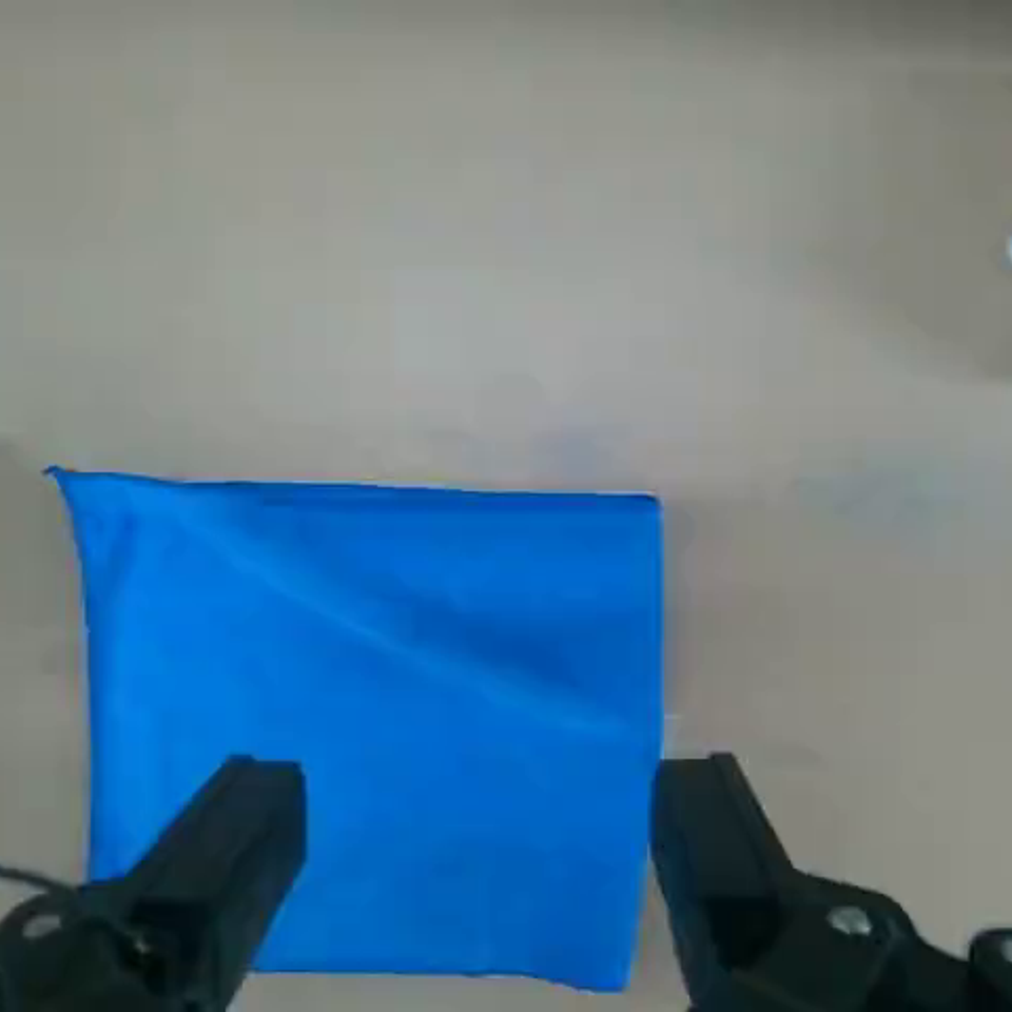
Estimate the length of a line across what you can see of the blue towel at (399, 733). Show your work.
Physical size ≈ 38.2 cm
Opposite edges: (91, 720), (658, 744)
Size in pixels = sqrt((658 - 91)^2 + (744 - 720)^2) = 568 px
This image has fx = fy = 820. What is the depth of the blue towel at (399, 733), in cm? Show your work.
Distance from the camera = focal length * physical size / size in pixels = 820 * 38.2 / 568 = 55.1 cm
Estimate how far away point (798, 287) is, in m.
0.531
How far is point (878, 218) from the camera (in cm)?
52.7
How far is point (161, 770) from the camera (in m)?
0.548
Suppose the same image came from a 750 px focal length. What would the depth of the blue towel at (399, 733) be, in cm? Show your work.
Distance from the camera = focal length * physical size / size in pixels = 750 * 38.2 / 568 = 50.4 cm
